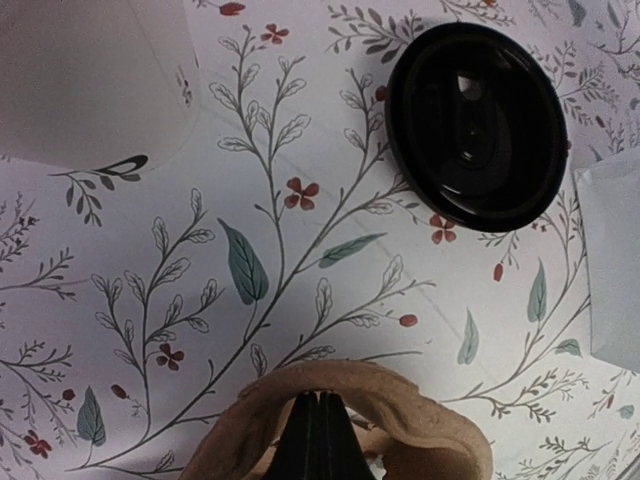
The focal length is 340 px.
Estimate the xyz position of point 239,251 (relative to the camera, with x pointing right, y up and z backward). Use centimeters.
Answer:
(-3.1, -0.6, -13.2)

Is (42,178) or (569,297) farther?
(569,297)

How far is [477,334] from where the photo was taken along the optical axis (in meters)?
0.14

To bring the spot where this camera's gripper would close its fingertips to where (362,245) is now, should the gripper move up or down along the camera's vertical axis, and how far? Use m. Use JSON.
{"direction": "up", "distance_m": 0.048}

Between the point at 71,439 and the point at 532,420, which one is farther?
the point at 532,420

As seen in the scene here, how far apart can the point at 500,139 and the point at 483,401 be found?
0.13m

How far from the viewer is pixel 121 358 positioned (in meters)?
0.12

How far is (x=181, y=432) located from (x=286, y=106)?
0.15 metres

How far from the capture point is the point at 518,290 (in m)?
0.14

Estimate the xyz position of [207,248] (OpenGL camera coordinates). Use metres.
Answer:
(-0.043, -0.005, -0.130)

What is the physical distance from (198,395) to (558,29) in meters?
0.29

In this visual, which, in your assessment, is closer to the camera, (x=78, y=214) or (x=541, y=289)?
(x=78, y=214)

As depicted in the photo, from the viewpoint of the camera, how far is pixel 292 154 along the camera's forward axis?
0.14 metres

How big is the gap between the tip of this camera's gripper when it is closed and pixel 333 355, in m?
0.04

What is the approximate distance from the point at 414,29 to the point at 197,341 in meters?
0.17

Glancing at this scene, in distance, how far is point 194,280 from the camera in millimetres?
129

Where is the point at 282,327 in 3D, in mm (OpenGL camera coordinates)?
(-14, -37, -132)

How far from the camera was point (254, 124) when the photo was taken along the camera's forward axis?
0.13 meters

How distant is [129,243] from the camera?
12.7cm

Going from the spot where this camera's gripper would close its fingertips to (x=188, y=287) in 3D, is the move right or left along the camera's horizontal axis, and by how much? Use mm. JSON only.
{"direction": "left", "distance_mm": 52}

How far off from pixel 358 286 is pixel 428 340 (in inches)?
1.60

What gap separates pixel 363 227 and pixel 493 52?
0.10 meters

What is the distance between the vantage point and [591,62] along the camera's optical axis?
15.6 cm

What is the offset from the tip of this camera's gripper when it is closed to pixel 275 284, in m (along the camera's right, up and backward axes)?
(-0.017, 0.032, -0.039)

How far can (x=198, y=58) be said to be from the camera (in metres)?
0.13
